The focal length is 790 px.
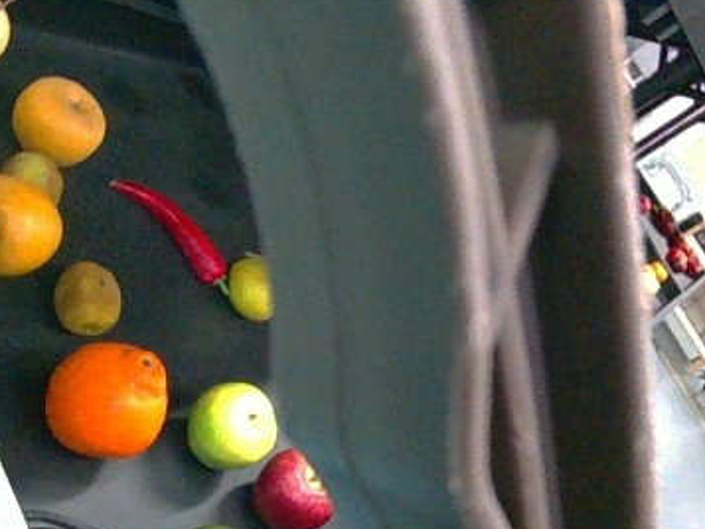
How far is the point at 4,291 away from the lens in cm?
66.0

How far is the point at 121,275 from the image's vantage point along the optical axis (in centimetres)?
77.4

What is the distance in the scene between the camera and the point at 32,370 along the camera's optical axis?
0.638 metres

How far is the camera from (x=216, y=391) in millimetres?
717

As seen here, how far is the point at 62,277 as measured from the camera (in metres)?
0.690

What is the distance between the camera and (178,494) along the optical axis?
67.9cm

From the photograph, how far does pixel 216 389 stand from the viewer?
2.362 ft

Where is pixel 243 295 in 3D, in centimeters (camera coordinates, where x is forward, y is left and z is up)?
(86.0, 11.7, -3.4)

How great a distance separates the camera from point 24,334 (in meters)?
0.651

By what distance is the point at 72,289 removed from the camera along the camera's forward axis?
2.227 ft
